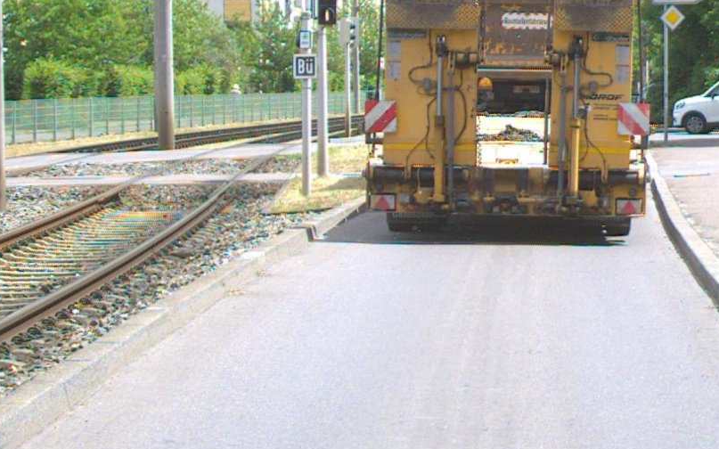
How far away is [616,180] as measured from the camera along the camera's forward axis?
88.7 ft

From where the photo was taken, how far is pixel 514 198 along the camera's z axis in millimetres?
27187

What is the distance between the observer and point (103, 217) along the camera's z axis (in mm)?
35077

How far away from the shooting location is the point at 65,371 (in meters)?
15.5

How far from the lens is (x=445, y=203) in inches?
1070
